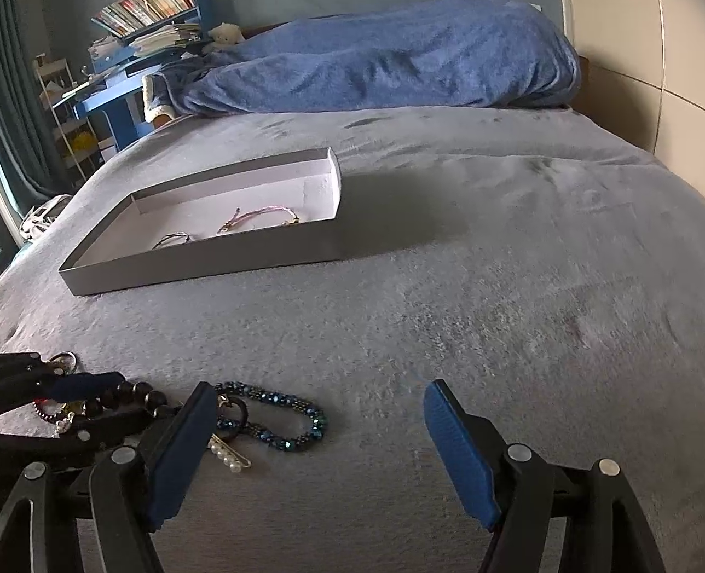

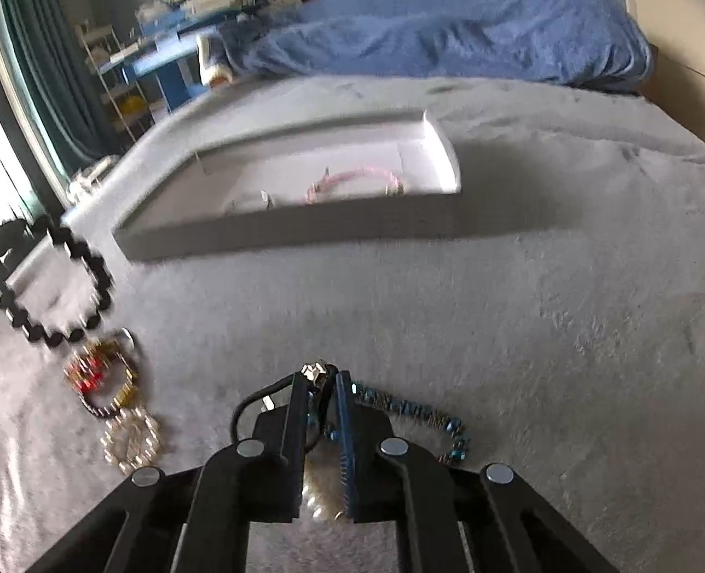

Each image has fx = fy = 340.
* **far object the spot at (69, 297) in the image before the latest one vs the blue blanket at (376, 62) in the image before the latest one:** blue blanket at (376, 62) in the image before the latest one
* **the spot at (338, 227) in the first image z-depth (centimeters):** 24.8
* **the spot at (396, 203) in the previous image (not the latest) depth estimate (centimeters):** 33.7
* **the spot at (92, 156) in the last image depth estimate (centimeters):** 140.0
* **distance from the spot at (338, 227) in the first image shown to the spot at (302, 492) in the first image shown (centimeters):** 18.1
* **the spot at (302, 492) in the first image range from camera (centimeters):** 13.1
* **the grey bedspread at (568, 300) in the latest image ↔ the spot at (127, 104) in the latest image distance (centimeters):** 240.4
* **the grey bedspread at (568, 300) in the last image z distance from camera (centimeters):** 16.9
